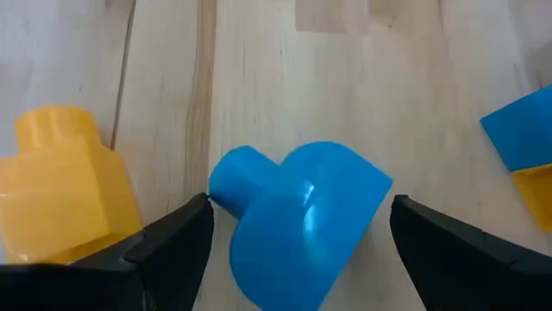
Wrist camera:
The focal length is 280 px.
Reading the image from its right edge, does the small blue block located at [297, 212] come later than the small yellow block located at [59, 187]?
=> no
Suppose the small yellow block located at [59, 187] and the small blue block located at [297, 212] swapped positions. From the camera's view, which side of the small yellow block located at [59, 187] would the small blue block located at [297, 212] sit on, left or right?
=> left
